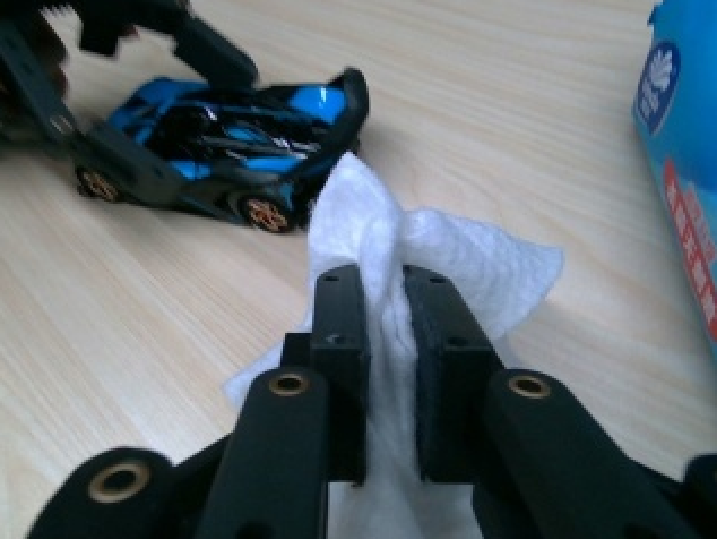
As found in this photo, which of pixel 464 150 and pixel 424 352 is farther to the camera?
pixel 464 150

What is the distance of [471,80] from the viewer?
0.241 meters

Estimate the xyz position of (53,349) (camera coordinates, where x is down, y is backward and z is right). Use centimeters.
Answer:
(3.1, -18.3, -11.9)

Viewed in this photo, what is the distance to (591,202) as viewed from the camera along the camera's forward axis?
187 millimetres

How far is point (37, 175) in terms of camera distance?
0.251m

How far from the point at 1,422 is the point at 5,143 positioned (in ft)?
0.328

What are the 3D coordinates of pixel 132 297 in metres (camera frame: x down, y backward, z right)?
(0.011, -0.193, -0.091)

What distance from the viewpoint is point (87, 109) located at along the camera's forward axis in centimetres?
28.1

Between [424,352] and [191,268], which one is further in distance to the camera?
[191,268]

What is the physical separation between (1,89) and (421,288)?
0.573 feet

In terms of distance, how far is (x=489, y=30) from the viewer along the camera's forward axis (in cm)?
26.4

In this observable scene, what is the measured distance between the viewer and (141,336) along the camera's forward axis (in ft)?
0.595

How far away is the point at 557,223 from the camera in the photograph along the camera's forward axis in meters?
0.184

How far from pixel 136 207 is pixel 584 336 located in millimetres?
194

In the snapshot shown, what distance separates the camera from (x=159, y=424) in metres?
0.159

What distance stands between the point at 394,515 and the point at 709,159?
0.124 metres

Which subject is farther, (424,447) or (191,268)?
(191,268)

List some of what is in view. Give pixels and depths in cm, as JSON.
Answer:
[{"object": "car", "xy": [225, 134], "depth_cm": 20.2}, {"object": "wipe", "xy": [417, 257], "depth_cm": 11.7}]
